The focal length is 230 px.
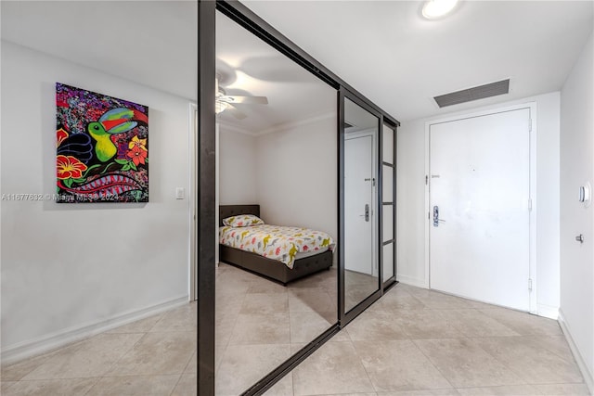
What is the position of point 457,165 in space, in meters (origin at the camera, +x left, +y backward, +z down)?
(-2.01, -2.86, -0.41)

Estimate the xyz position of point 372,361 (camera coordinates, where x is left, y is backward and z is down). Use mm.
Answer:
(-570, -1711, 1230)

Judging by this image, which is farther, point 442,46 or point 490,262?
point 490,262

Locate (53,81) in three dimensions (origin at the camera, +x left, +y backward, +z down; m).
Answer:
(1.30, -1.21, -0.62)

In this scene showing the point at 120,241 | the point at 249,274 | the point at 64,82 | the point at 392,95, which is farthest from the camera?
the point at 249,274

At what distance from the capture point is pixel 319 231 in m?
4.06

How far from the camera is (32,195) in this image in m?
1.16

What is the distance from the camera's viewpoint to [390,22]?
4.65ft

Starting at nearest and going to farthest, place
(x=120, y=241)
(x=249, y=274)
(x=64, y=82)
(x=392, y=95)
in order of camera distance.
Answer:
(x=64, y=82), (x=120, y=241), (x=392, y=95), (x=249, y=274)

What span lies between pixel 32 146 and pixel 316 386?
210 cm

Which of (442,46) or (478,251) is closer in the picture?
(442,46)

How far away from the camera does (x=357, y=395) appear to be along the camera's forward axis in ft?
4.59

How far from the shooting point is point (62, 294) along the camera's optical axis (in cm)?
128

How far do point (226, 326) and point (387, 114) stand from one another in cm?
308

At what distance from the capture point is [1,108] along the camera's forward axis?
101 centimetres

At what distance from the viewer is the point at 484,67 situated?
1894 millimetres

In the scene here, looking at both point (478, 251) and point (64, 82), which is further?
point (478, 251)

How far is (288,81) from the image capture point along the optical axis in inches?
104

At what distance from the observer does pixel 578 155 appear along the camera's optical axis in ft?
5.87

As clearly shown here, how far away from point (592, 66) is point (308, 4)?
1.94 metres

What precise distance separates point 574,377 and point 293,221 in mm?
3713

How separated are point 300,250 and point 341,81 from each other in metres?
2.20

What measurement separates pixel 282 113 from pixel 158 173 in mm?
2575
